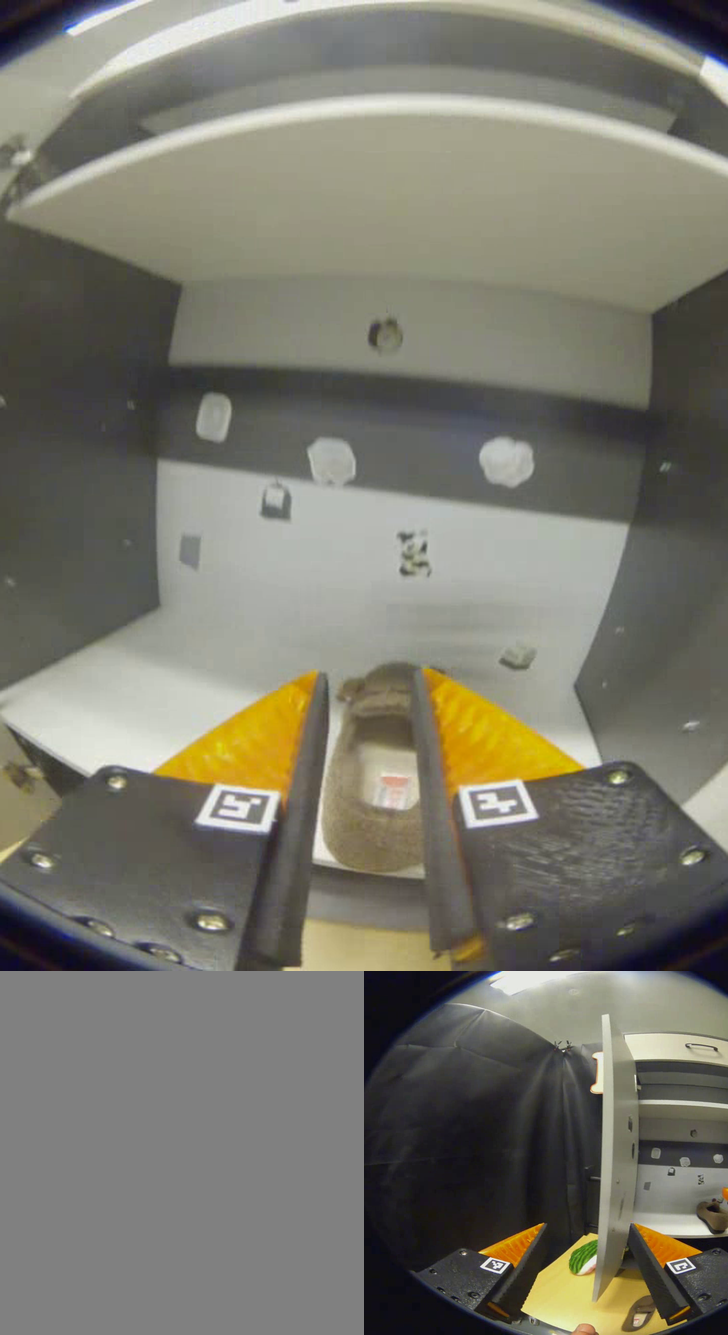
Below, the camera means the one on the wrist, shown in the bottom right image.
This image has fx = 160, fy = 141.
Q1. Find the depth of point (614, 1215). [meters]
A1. Maybe 0.202 m.

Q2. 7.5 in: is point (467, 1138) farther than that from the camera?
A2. Yes.

